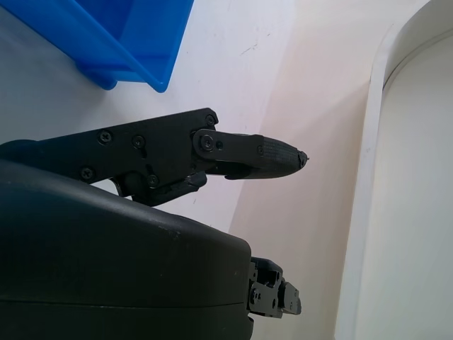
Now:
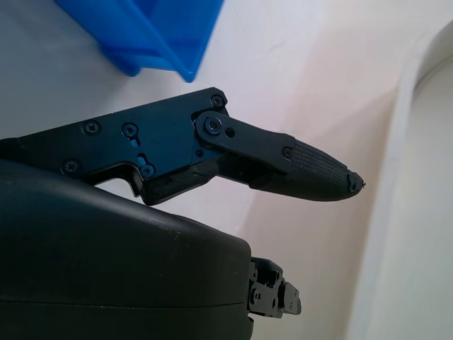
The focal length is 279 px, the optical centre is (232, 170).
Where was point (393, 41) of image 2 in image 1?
[363, 37]
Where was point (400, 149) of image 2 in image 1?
[375, 140]
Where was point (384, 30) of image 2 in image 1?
[354, 27]
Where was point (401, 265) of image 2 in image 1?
[385, 251]
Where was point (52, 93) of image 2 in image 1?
[32, 111]
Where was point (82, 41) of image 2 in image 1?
[58, 60]
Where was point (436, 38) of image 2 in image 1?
[401, 33]
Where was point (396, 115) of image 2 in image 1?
[369, 108]
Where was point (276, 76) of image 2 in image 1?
[251, 78]
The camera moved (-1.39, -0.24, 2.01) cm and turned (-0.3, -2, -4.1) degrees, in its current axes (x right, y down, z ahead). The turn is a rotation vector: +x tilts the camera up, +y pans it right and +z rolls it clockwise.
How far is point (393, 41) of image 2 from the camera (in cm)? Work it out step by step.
Same point in image 1: (363, 37)
Lens distortion: small
Without the rotation = (363, 37) rotated by (0.3, 2, 4.1) degrees = (385, 43)
Parallax in x = 385 - 393 = -8 px, too small to triangulate
Depth ~ 82.1 cm
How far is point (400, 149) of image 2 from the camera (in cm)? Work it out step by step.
Same point in image 1: (375, 140)
Lens distortion: small
Without the rotation = (375, 140) rotated by (0.3, 2, 4.1) degrees = (389, 149)
Parallax in x = 389 - 400 = -11 px
Pixels from centre = 389 - 232 = 157 px
Depth = (focal length * move right - pixels from centre * move ahead) / parallax = (279 * (-1.39) - 157 * 2.01) / (-11) = (-387.81 - 315.57) / (-11) = -703.38 / (-11) = 63.9 cm
